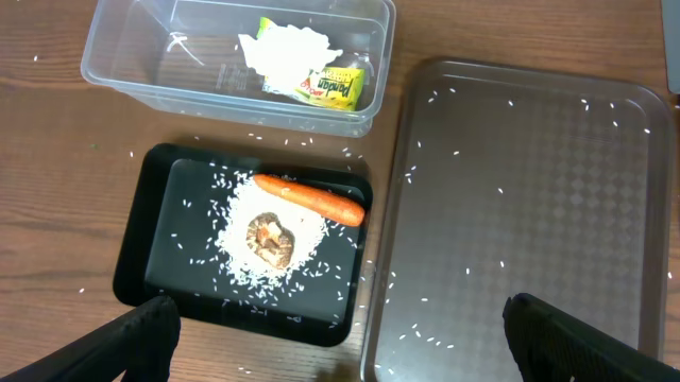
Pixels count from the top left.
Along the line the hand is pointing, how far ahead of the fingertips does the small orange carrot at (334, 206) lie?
Approximately 26.9 centimeters
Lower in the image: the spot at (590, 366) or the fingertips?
The spot at (590, 366)
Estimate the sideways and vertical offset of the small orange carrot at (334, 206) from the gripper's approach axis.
Left: 1.0 centimeters and down: 11.3 centimeters
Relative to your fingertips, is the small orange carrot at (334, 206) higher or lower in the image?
Higher
